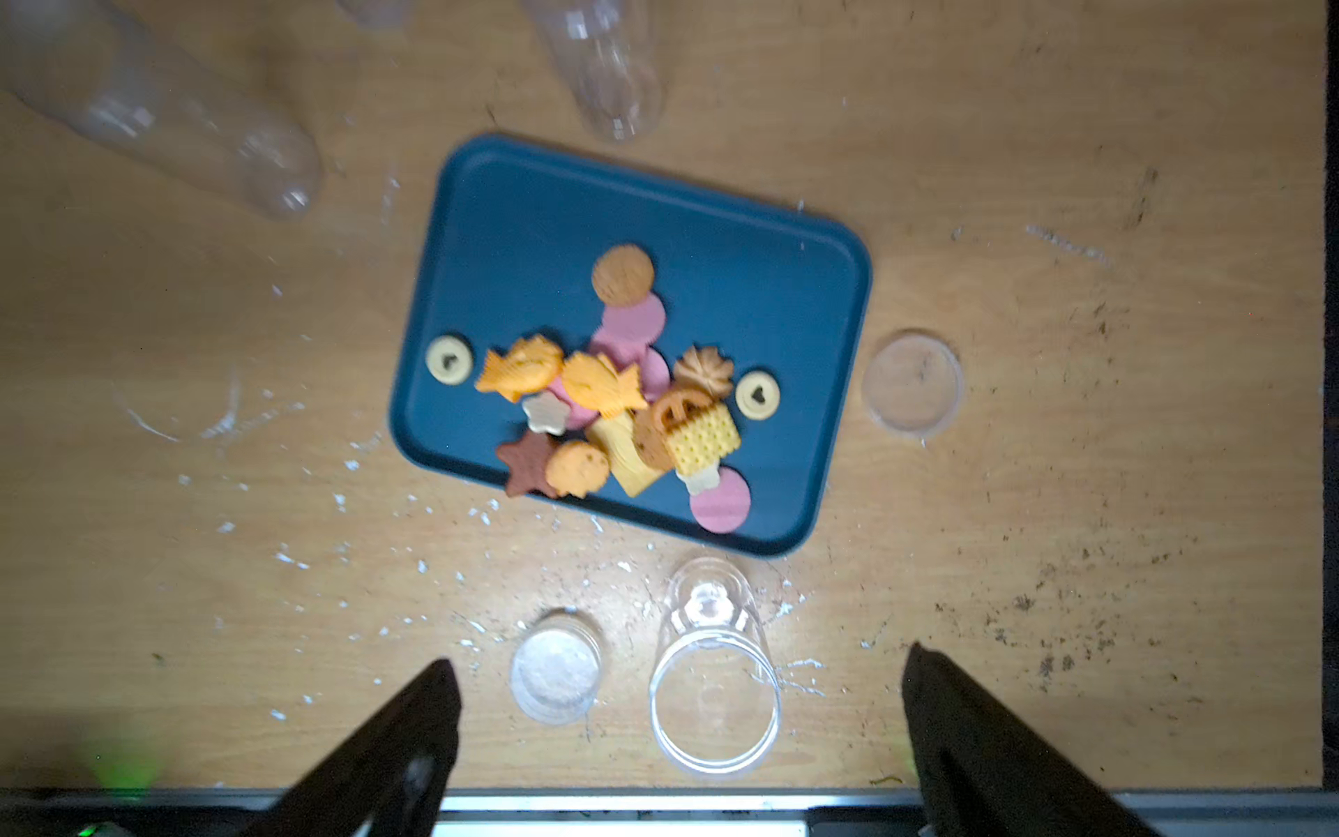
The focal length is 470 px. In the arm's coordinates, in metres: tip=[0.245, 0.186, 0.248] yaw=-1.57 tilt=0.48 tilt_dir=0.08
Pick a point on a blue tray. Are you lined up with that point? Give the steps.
Blue tray: at (506, 218)
Going straight down, the gripper lands at: (693, 497)
Offset right in the image ≈ -0.136 m
Offset up in the image ≈ 0.183 m
Image right, in the arm's axes = (cos(yaw), sin(yaw)) = (cos(-1.57), sin(-1.57)) = (0.001, -1.000)
Image up, in the arm's axes = (-sin(yaw), cos(yaw)) = (1.000, 0.001)
Move = offset right * image right + offset up * image up = -0.136 * (0.001, -1.000) + 0.183 * (1.000, 0.001) = (0.183, 0.136) m
Target = tip + move = (0.245, 0.186) + (0.183, 0.136) = (0.428, 0.322) m
Distance to move = sqrt(0.183^2 + 0.136^2) = 0.228 m
Lined up (within 0.02 m)? 0.228 >= 0.02, so no
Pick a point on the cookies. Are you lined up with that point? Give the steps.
Cookies: at (615, 392)
Going straight down, the gripper lands at: (693, 497)
Offset right in the image ≈ -0.053 m
Offset up in the image ≈ 0.067 m
Image right, in the arm's axes = (cos(yaw), sin(yaw)) = (cos(-1.57), sin(-1.57)) = (0.001, -1.000)
Image up, in the arm's axes = (-sin(yaw), cos(yaw)) = (1.000, 0.001)
Move = offset right * image right + offset up * image up = -0.053 * (0.001, -1.000) + 0.067 * (1.000, 0.001) = (0.067, 0.053) m
Target = tip + move = (0.245, 0.186) + (0.067, 0.053) = (0.312, 0.239) m
Distance to move = sqrt(0.067^2 + 0.053^2) = 0.085 m
Lined up (within 0.02 m)? 0.085 >= 0.02, so no
